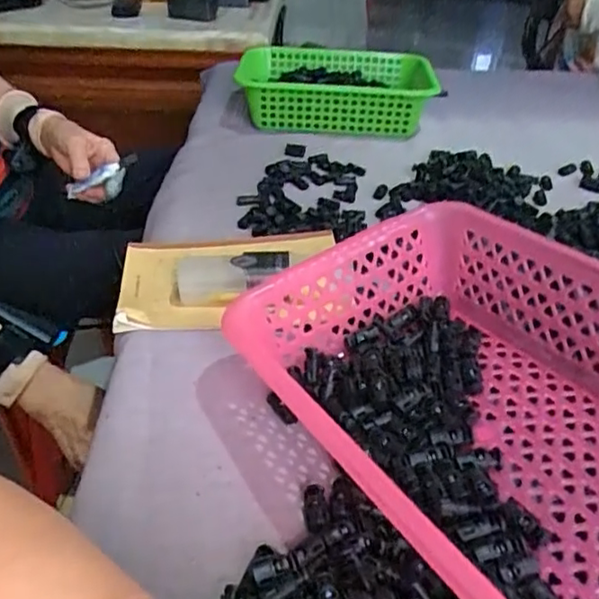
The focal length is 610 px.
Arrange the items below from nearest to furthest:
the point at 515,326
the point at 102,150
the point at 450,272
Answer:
the point at 515,326 → the point at 450,272 → the point at 102,150

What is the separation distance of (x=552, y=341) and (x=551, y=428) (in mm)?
70

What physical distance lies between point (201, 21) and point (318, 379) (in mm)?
1411

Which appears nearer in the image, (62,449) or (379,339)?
(379,339)

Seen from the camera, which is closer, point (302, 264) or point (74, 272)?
point (302, 264)

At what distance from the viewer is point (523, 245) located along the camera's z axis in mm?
431

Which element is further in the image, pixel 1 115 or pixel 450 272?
pixel 1 115

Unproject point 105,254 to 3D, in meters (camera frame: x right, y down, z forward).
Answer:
(-0.266, -0.062, 0.841)

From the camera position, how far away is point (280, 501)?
38.2cm

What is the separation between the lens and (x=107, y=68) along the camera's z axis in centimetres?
174.5

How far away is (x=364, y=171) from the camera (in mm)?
808

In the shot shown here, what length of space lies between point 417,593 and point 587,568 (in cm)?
8.8

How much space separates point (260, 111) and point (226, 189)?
0.172m

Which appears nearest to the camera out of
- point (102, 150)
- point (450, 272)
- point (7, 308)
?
point (450, 272)

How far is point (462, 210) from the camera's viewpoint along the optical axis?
472 millimetres

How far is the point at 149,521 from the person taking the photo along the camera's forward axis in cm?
36.5

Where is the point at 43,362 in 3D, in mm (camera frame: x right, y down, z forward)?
(-259, 64, 620)

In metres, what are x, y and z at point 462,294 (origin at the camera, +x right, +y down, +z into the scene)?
(0.132, -0.004, 0.497)

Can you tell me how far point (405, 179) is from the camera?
0.792 m

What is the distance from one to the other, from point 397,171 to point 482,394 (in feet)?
1.466

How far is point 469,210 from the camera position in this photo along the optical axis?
0.470 metres

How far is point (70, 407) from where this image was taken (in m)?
0.624

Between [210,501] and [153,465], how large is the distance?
0.048 meters
